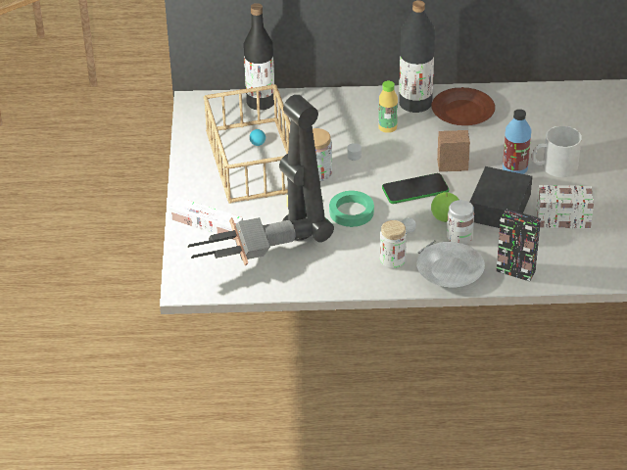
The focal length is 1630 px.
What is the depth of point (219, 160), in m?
4.06
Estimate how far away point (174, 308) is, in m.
3.77
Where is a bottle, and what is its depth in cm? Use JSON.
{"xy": [517, 144], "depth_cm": 403.0}
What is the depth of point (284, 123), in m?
4.16
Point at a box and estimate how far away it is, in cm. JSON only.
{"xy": [518, 245], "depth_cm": 374.7}
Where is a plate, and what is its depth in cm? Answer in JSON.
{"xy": [462, 106], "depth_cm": 430.9}
